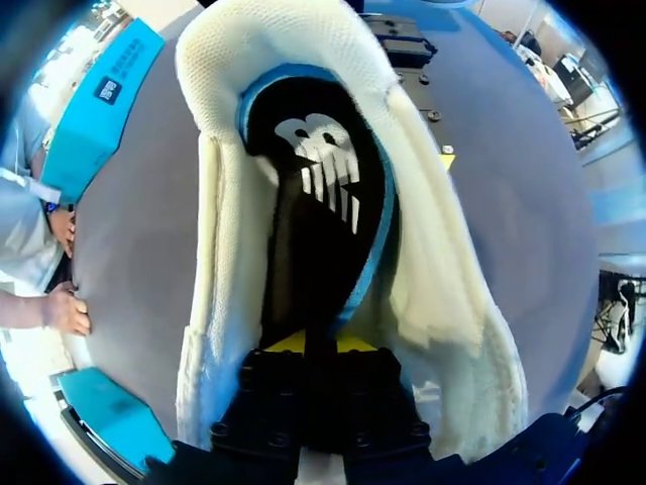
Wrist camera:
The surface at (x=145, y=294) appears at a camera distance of 16.5 cm.
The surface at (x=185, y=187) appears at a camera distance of 15.8 cm.
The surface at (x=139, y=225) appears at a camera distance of 17.0 cm.
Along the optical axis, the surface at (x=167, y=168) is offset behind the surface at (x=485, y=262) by 5.0 cm.
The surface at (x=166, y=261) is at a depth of 15.9 cm.
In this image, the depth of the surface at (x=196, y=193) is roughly 15.5 cm.
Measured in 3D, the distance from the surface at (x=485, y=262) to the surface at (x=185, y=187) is 24.6 cm.
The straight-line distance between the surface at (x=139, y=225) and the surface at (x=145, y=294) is 7.5 cm.
